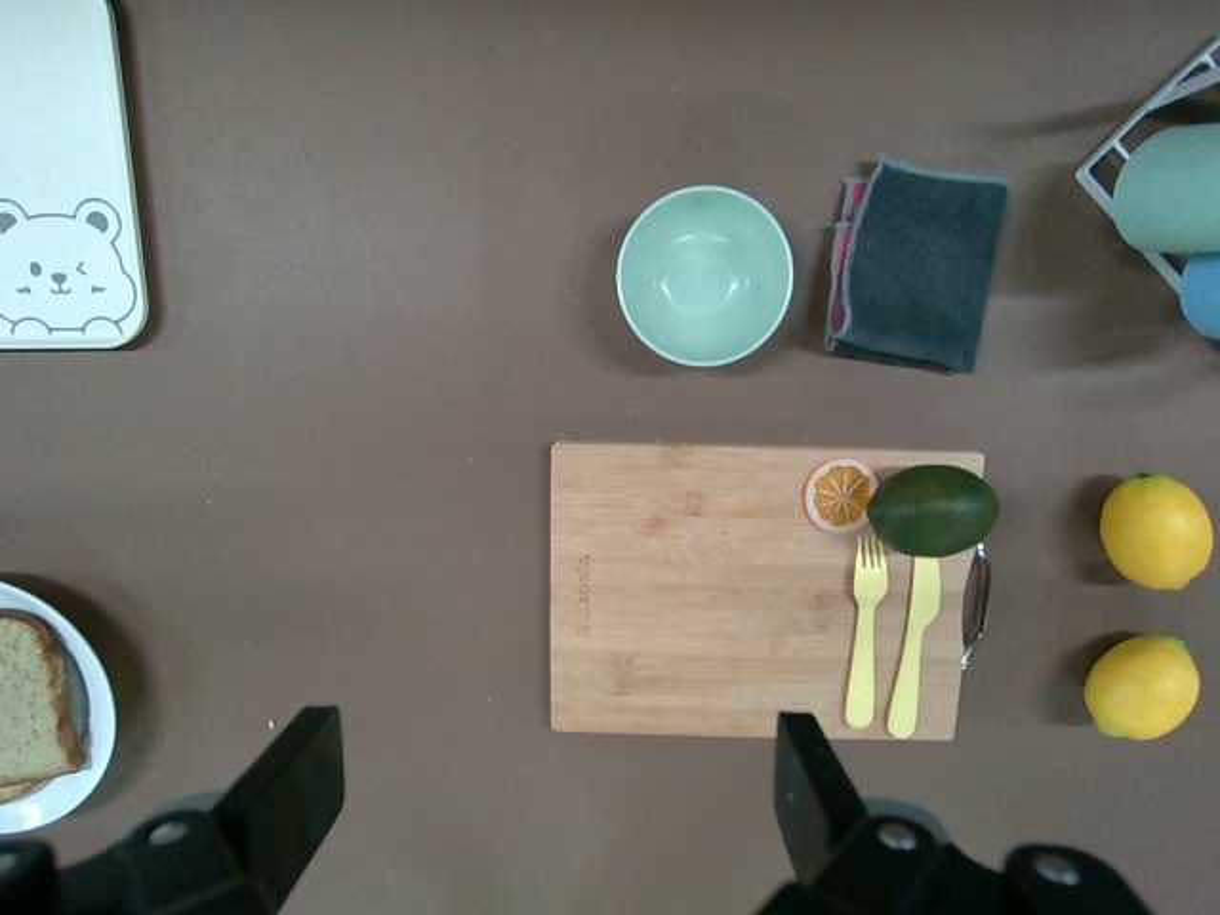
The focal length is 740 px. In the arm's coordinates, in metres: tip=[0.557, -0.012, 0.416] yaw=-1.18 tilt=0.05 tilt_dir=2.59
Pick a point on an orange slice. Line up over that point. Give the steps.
Orange slice: pixel (841, 487)
Going straight down, the gripper lands at: (614, 463)
Gap right in the image ≈ 0.170 m
Gap up in the image ≈ -0.019 m
Image right, in the arm's axes = (cos(yaw), sin(yaw)) = (cos(-1.18), sin(-1.18)) = (0.381, -0.925)
Image up, in the arm's axes = (-sin(yaw), cos(yaw)) = (0.925, 0.381)
Move = gap right × image right + gap up × image up = 0.170 × (0.381, -0.925) + (-0.019) × (0.925, 0.381) = (0.047, -0.164) m
Target = tip + move = (0.557, -0.012) + (0.047, -0.164) = (0.604, -0.176) m
Distance to move = √(0.047² + (-0.164)²) = 0.171 m
Lined up to begin with (within 0.02 m)? 0.171 ≥ 0.02, so no
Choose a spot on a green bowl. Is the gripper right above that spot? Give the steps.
Green bowl: pixel (706, 256)
Going straight down, the gripper lands at: (614, 463)
Gap right in the image ≈ 0.069 m
Gap up in the image ≈ 0.152 m
Image right, in the arm's axes = (cos(yaw), sin(yaw)) = (cos(-1.18), sin(-1.18)) = (0.381, -0.925)
Image up, in the arm's axes = (-sin(yaw), cos(yaw)) = (0.925, 0.381)
Move = gap right × image right + gap up × image up = 0.069 × (0.381, -0.925) + 0.152 × (0.925, 0.381) = (0.167, -0.006) m
Target = tip + move = (0.557, -0.012) + (0.167, -0.006) = (0.724, -0.018) m
Distance to move = √(0.167² + (-0.006)²) = 0.167 m
Lined up (within 0.02 m)? 0.167 ≥ 0.02, so no
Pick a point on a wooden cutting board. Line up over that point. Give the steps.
Wooden cutting board: pixel (706, 610)
Going straight down, the gripper lands at: (614, 463)
Gap right in the image ≈ 0.070 m
Gap up in the image ≈ -0.120 m
Image right, in the arm's axes = (cos(yaw), sin(yaw)) = (cos(-1.18), sin(-1.18)) = (0.381, -0.925)
Image up, in the arm's axes = (-sin(yaw), cos(yaw)) = (0.925, 0.381)
Move = gap right × image right + gap up × image up = 0.070 × (0.381, -0.925) + (-0.120) × (0.925, 0.381) = (-0.084, -0.110) m
Target = tip + move = (0.557, -0.012) + (-0.084, -0.110) = (0.473, -0.122) m
Distance to move = √((-0.084)² + (-0.110)²) = 0.138 m
Lined up to begin with (within 0.02 m)? 0.138 ≥ 0.02, so no
